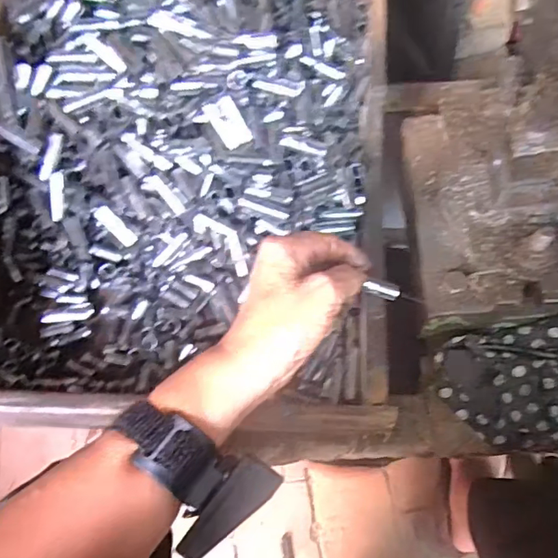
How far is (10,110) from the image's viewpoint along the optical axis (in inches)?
18.40

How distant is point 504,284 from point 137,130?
0.324 meters

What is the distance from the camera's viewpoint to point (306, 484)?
28.88 inches

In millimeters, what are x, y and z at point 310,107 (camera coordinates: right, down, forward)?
(29, -141, 477)

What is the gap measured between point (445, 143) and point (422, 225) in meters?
0.080

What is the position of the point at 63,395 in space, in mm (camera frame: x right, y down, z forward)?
(-166, 94, 405)

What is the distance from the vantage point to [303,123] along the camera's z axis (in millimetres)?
476

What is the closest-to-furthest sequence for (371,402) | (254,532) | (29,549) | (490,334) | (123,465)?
(29,549)
(123,465)
(371,402)
(490,334)
(254,532)

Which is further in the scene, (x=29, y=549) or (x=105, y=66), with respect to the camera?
(x=105, y=66)

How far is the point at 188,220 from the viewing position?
0.460m

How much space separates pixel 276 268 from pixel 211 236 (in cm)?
14.8

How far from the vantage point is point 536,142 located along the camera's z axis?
373 millimetres

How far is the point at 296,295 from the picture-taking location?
0.314 meters

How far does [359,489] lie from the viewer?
0.718m

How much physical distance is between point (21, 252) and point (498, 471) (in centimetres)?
63.9

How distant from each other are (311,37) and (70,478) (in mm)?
419

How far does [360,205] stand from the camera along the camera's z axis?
1.525 feet

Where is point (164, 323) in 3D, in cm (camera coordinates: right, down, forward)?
(-9.6, 4.2, 44.6)

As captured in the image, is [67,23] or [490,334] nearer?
[490,334]

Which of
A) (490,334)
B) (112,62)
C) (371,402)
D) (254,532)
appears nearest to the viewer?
(371,402)

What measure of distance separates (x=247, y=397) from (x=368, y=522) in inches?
19.84

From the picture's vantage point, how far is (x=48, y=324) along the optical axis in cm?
46.0

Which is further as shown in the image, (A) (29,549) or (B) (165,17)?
(B) (165,17)
